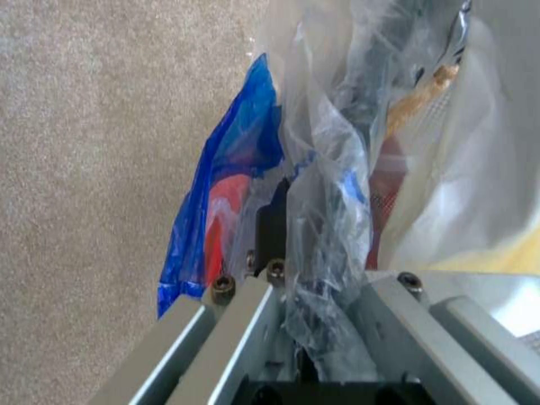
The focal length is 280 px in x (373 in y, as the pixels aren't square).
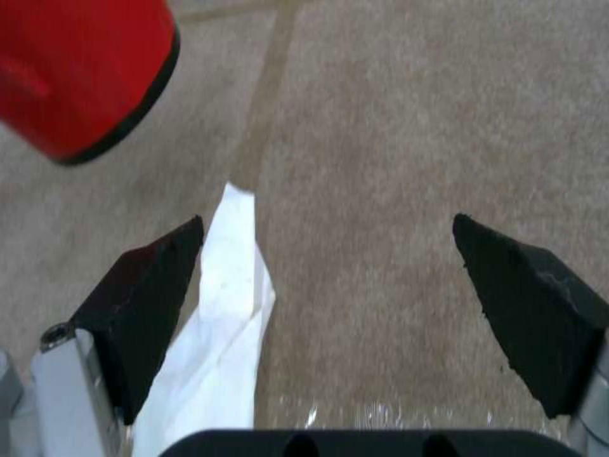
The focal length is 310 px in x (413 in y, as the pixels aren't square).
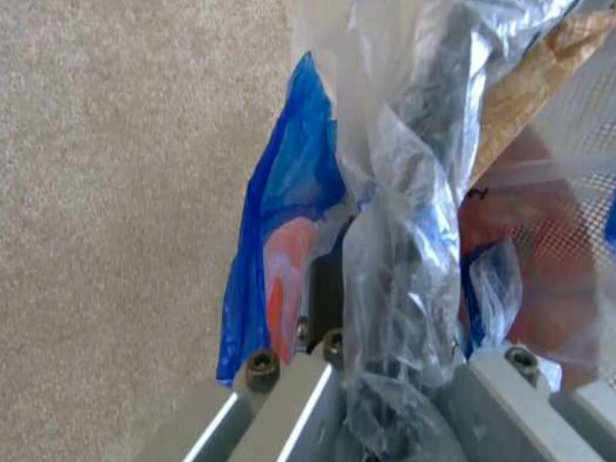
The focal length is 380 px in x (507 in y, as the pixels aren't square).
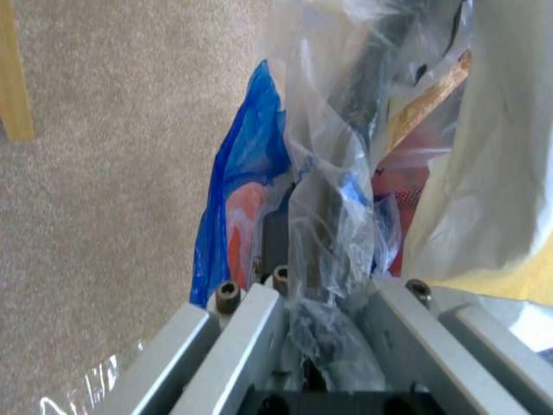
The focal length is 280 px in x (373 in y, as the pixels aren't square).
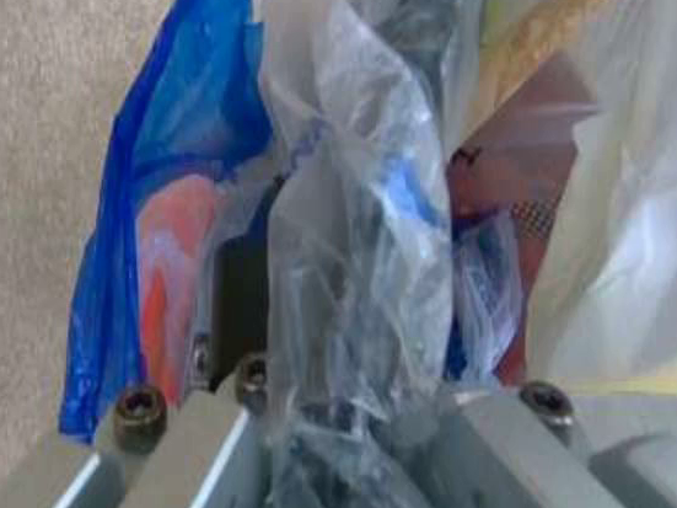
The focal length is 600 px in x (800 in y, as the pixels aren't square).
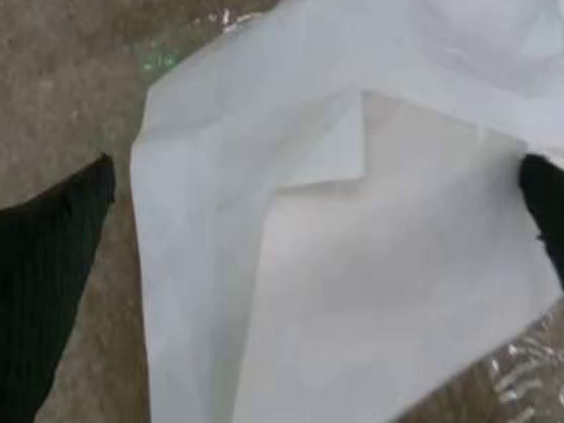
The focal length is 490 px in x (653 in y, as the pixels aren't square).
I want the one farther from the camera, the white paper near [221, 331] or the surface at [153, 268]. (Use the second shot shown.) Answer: the white paper near [221, 331]
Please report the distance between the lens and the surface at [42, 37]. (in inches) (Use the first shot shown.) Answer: Around 13.9 in.
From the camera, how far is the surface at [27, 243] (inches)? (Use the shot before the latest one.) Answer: The surface at [27, 243] sits about 15.7 in away.
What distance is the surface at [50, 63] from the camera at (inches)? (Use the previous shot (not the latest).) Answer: I'd say 16.7 in.
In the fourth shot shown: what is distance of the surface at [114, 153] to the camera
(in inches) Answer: I'd say 16.3 in.
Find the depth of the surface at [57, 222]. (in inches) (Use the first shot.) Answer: Looks like 13.3 in.
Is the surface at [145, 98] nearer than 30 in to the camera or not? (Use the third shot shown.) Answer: Yes
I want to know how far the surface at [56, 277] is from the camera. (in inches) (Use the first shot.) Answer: 13.0 in from the camera.
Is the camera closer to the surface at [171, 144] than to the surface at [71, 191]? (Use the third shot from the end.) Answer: No
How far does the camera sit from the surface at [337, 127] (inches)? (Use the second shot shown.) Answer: Around 15.0 in.
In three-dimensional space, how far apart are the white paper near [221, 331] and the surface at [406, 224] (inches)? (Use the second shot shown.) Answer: Somewhere around 7.2 in.
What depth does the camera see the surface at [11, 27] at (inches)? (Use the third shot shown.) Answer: Around 14.7 in.
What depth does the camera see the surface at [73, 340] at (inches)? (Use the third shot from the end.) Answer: 13.8 in.
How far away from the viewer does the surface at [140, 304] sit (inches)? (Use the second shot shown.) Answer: Roughly 3.3 in from the viewpoint.
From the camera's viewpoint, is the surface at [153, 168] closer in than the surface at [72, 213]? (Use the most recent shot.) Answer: No
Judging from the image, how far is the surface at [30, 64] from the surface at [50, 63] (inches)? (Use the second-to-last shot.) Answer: Straight line: 0.6 in.
